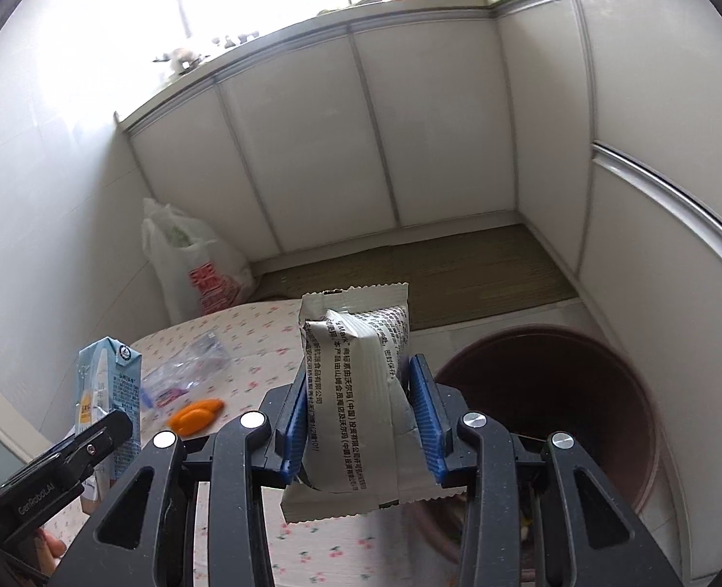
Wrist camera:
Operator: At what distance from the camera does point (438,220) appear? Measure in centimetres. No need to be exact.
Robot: 91 centimetres.
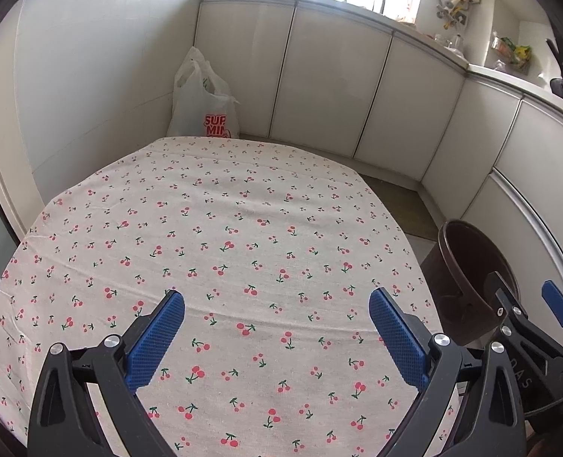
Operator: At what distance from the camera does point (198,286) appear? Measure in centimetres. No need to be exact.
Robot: 22 centimetres.
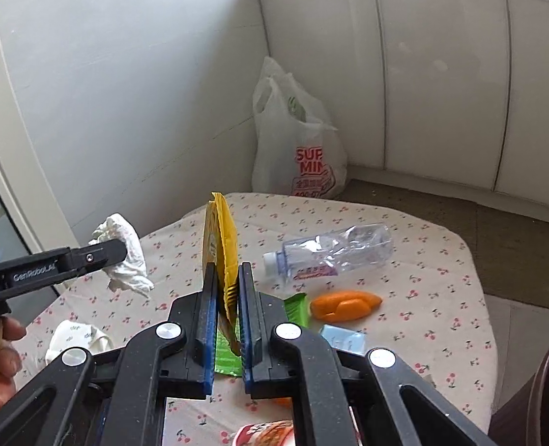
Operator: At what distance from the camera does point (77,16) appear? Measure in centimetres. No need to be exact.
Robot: 39 centimetres.
